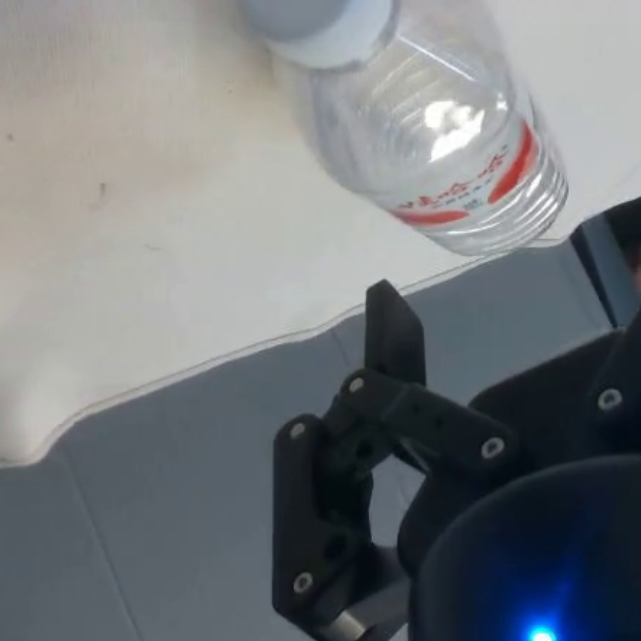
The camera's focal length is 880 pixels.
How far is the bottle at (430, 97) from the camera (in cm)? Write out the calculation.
Real span ≈ 5.8 cm
Edge pixels: (315, 156), (506, 60)
Span in the image = sqrt((506 - 315)^2 + (156 - 60)^2) = 214 px
Distance from the camera = focal length * real span / span in the image = 880 * 5.8 / 214 = 23.9 cm
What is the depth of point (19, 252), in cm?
32.3
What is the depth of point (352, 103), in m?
0.215
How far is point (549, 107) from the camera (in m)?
0.414
